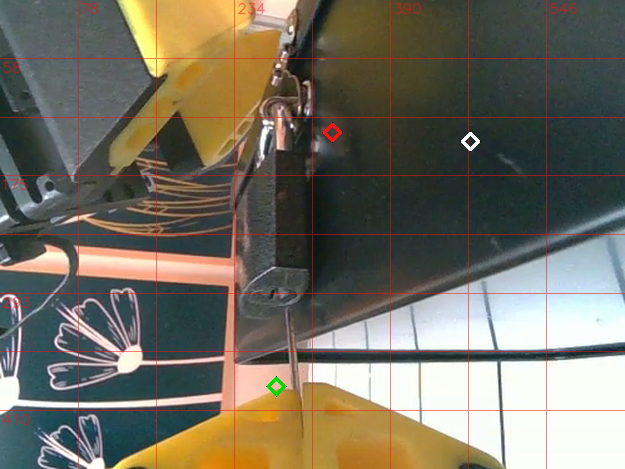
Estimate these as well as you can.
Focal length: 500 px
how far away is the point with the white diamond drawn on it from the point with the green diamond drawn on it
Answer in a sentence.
The Euclidean distance from the point with the green diamond drawn on it to the point with the white diamond drawn on it measures 717 millimetres.
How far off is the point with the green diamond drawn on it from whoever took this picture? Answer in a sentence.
The range from the camera to the point with the green diamond drawn on it is 737 millimetres.
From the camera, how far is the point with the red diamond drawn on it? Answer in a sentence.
The picture puts the point with the red diamond drawn on it at a depth of 106 millimetres.
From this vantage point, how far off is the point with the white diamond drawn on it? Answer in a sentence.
The point with the white diamond drawn on it lies at roughly 65 millimetres from the camera.
